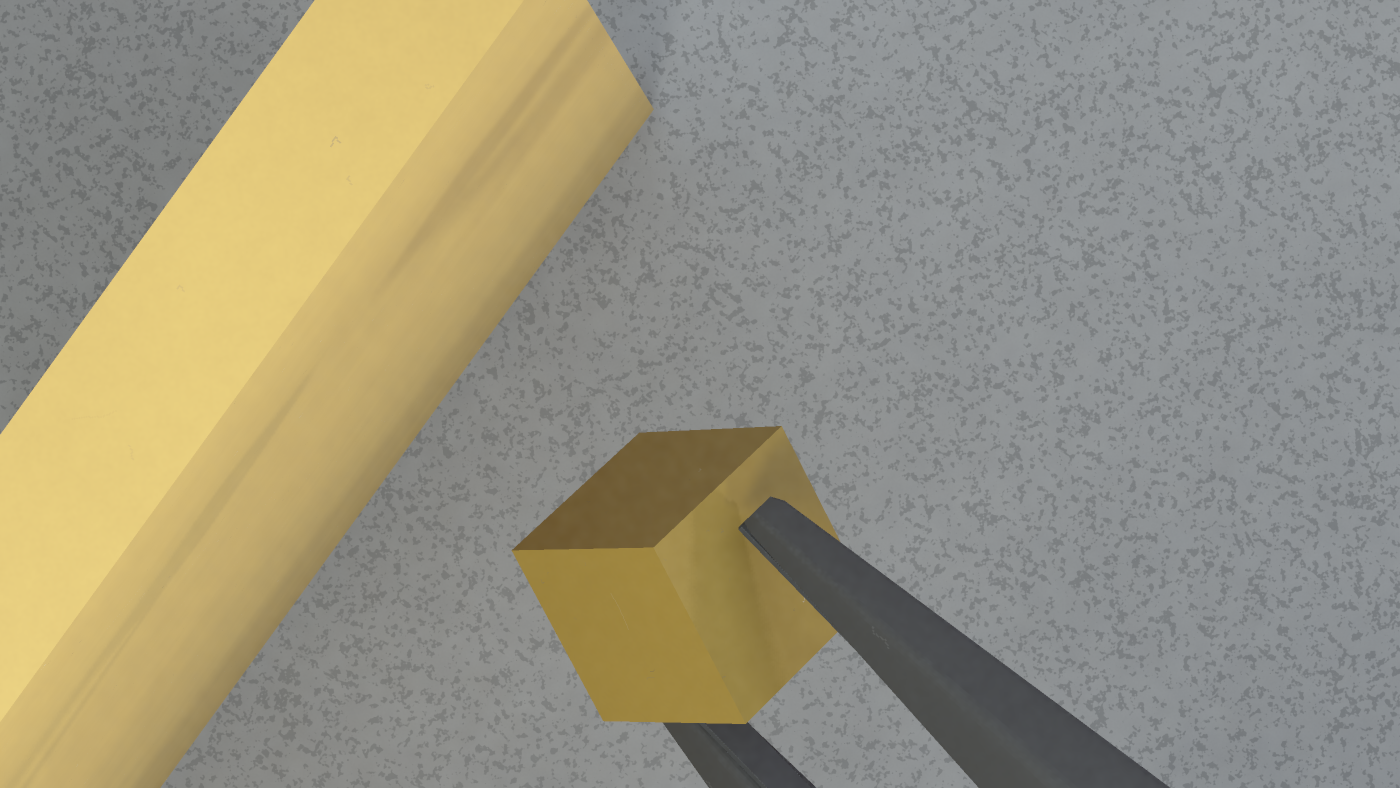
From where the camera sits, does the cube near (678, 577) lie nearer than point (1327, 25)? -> yes
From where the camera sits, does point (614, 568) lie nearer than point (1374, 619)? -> yes
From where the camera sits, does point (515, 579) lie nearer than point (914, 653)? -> no
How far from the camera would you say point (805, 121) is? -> 1.66 m
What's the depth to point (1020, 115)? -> 1.66 m
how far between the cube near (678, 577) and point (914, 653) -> 0.03 m
